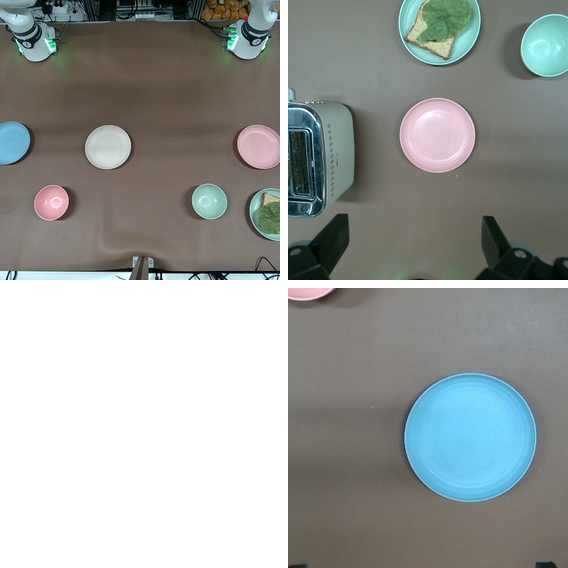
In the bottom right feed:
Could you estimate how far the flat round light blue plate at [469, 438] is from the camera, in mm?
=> 598 mm
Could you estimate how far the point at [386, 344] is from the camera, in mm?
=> 586 mm
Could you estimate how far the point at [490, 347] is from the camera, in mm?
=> 576 mm
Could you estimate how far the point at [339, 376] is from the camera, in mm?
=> 600 mm
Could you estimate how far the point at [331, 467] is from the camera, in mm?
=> 626 mm
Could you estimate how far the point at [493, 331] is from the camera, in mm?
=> 572 mm
